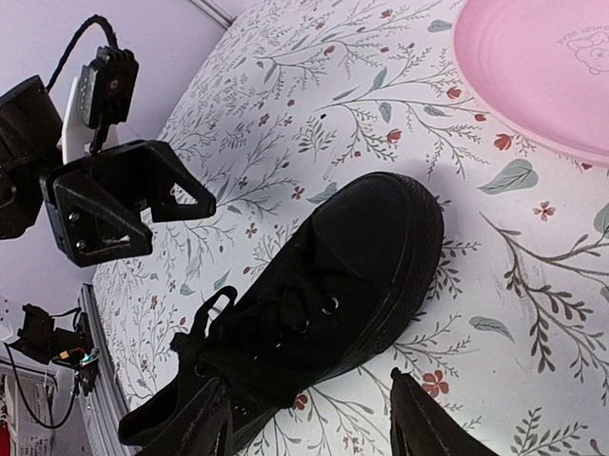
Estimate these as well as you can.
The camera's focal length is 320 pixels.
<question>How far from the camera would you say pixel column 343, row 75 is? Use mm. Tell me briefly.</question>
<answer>281 mm or so.</answer>
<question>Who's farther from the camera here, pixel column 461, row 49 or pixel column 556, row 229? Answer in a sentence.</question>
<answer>The farther one is pixel column 461, row 49.</answer>
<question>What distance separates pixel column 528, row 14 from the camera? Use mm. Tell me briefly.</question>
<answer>Estimated at 160 mm.</answer>
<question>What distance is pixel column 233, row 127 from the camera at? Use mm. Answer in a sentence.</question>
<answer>I'd say 383 mm.</answer>
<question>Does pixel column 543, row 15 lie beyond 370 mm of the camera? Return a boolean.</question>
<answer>False</answer>
